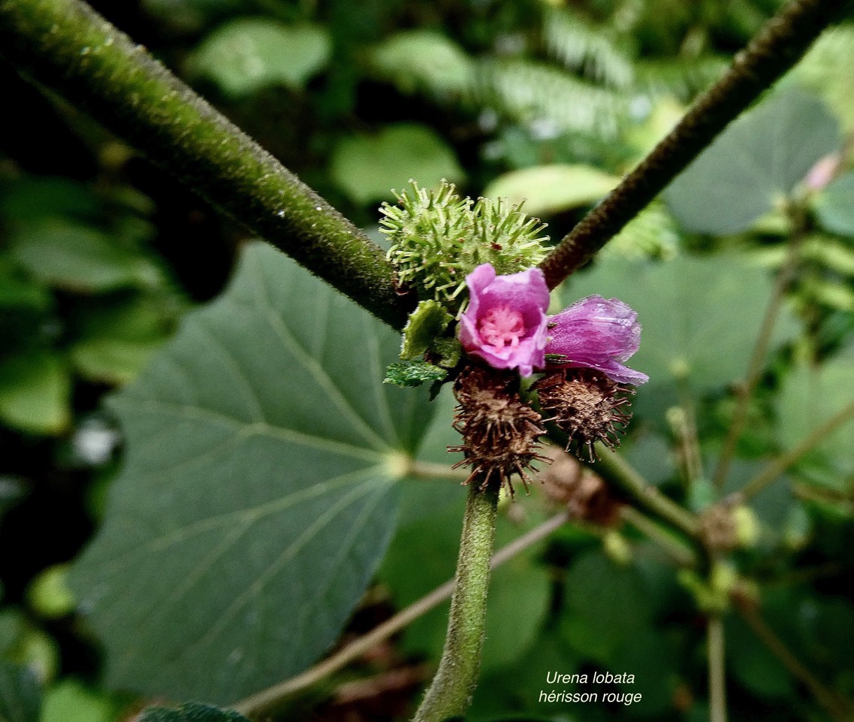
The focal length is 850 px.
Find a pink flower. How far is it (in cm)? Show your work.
Pixel: (505, 318)
Edges: (490, 264), (523, 375)
Size in pixels = sqrt((523 - 490)**2 + (375 - 264)**2) = 116 px
Real size ~ 1.0 cm
Distance from the camera = focal length * real size / size in pixels = 850 * 1.0 / 116 = 7.3 cm
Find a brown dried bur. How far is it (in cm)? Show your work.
Pixel: (496, 427)
Edges: (480, 367), (512, 492)
Size in pixels = sqrt((512 - 480)**2 + (492 - 367)**2) = 129 px
Real size ~ 1.1 cm
Distance from the camera = focal length * real size / size in pixels = 850 * 1.1 / 129 = 7.2 cm
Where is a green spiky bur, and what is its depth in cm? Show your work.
Pixel: (457, 240)
Edges: (381, 229), (546, 240)
Size in pixels = sqrt((546 - 381)**2 + (240 - 229)**2) = 165 px
Real size ~ 1.5 cm
Distance from the camera = focal length * real size / size in pixels = 850 * 1.5 / 165 = 7.7 cm
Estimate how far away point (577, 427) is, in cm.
7.6
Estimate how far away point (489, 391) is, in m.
0.075
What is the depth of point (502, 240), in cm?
7.9
